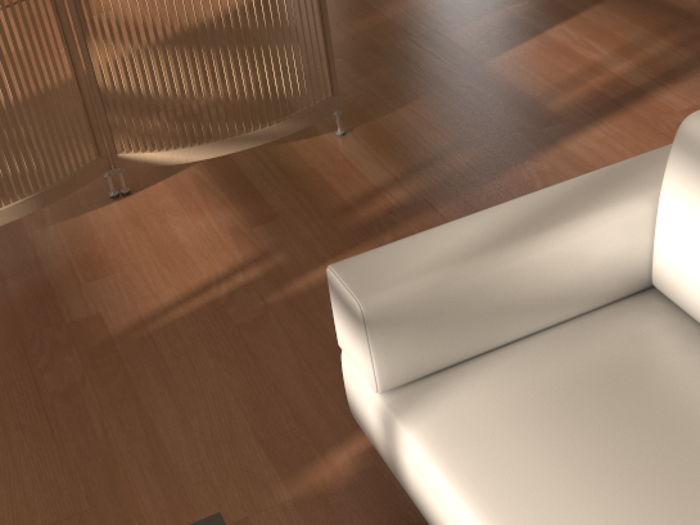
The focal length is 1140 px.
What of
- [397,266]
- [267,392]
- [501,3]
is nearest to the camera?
[397,266]

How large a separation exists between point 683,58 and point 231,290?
73.0 inches

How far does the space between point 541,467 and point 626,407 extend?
21 centimetres

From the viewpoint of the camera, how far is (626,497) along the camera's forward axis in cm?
180

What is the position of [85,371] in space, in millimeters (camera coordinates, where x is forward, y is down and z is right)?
(2904, 279, -673)

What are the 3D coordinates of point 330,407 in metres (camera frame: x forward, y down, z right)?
(2.67, 0.34, -0.05)

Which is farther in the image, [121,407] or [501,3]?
[501,3]

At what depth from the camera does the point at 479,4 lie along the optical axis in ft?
14.9

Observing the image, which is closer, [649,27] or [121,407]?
[121,407]

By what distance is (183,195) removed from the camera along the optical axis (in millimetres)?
3579

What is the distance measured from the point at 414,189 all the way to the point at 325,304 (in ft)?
1.97

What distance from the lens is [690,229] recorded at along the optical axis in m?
2.10

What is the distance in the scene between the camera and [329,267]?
2.14 metres

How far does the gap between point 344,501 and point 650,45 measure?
2334mm

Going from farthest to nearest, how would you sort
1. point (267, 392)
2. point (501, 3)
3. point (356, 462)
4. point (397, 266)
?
point (501, 3) → point (267, 392) → point (356, 462) → point (397, 266)

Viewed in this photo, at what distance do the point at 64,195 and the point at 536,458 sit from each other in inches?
79.4

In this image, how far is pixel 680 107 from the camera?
3.66 m

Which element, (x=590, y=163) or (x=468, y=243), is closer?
(x=468, y=243)

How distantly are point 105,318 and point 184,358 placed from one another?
0.31 meters

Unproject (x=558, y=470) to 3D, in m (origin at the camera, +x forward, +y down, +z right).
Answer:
(1.88, 0.35, 0.35)

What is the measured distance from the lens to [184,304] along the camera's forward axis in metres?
3.09

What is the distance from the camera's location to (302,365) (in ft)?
9.25

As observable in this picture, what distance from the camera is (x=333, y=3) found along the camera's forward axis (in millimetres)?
4726
